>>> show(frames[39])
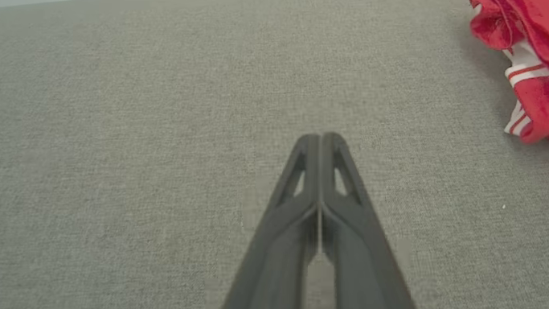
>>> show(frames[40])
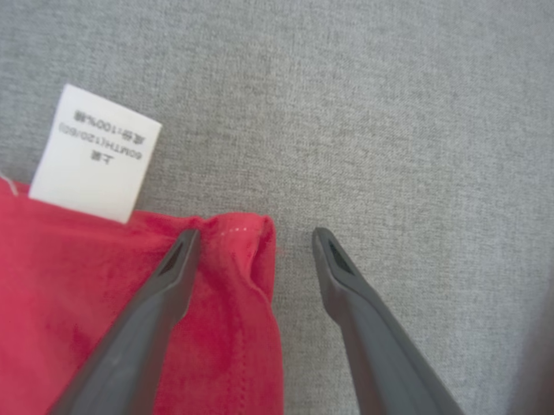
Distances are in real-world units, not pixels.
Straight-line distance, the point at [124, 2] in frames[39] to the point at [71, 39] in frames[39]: 88 millimeters.
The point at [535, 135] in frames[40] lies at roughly 138 millimeters from the camera.
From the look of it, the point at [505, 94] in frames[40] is 136 millimeters from the camera.
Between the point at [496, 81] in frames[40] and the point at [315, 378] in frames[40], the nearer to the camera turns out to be the point at [315, 378] in frames[40].
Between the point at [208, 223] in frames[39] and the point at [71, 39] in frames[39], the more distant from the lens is the point at [71, 39] in frames[39].
